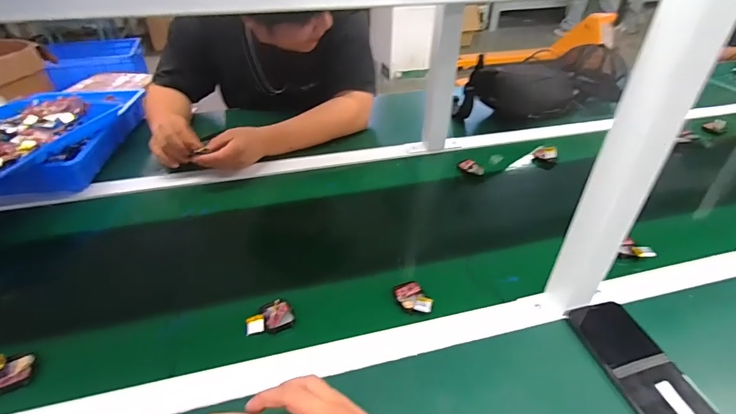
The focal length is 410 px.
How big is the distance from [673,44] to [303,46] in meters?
0.627

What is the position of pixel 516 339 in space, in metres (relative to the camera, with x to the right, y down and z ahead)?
(0.176, 0.157, 0.484)

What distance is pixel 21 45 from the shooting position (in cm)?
208.5

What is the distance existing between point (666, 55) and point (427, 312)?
355mm

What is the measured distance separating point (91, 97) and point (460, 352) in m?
0.921

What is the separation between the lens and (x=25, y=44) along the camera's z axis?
2081mm

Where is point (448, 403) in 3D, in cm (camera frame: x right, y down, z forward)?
(8.6, 21.1, 43.8)

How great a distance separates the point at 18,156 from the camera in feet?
2.058

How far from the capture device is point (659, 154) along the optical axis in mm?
379

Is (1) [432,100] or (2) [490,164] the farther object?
(2) [490,164]

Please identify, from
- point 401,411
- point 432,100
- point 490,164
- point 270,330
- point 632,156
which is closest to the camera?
point 632,156

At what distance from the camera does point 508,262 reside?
1.926 feet

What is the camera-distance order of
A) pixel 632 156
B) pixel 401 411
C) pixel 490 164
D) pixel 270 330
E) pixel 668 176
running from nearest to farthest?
pixel 632 156 < pixel 401 411 < pixel 270 330 < pixel 490 164 < pixel 668 176

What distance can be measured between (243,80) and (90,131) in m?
0.327

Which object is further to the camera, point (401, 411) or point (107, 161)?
point (107, 161)

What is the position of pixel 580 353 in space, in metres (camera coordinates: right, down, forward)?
(0.242, 0.167, 0.463)

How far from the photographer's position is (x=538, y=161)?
83.9 centimetres

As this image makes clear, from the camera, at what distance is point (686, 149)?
47.47 inches

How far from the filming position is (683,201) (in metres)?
1.252

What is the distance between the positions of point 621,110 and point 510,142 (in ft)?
1.490

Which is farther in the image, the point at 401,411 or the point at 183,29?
the point at 183,29

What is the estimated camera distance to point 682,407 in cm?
40.8

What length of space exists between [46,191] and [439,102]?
703 mm
